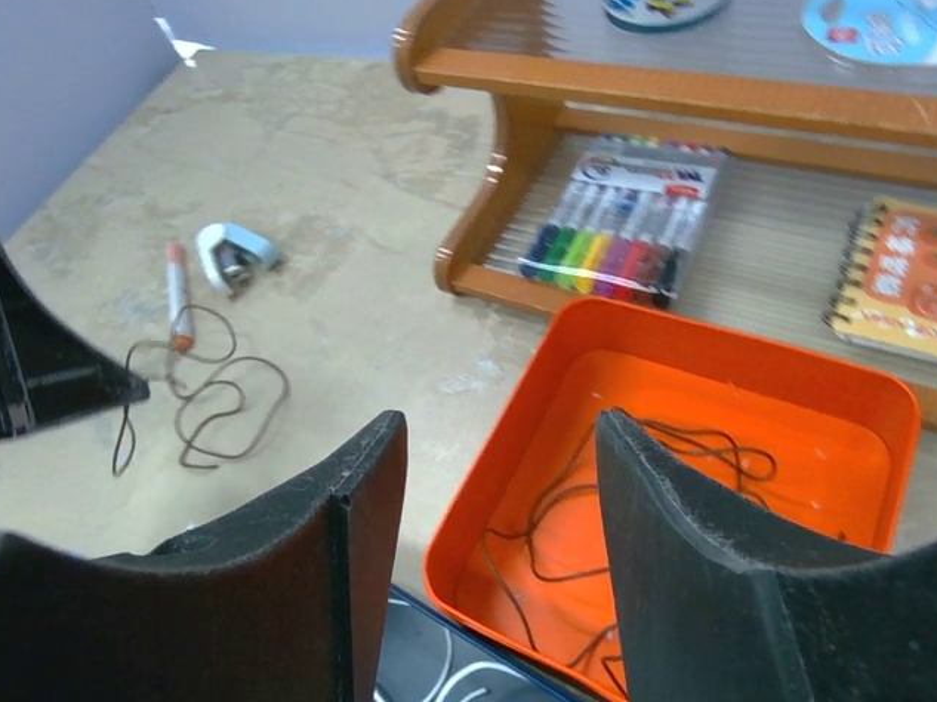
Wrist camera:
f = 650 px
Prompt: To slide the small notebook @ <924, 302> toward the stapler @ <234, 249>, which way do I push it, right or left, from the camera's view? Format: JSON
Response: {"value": "left"}

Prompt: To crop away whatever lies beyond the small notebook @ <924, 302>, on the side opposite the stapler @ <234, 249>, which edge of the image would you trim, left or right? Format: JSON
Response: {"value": "right"}

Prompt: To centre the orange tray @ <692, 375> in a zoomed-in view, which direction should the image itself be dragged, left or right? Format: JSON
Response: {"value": "left"}

